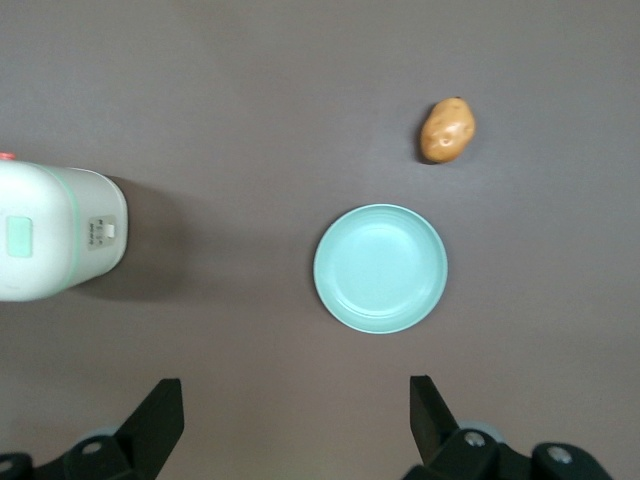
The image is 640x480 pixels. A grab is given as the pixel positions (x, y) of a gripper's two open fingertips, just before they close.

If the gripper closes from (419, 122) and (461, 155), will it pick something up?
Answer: Yes

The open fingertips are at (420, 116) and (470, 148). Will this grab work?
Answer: Yes

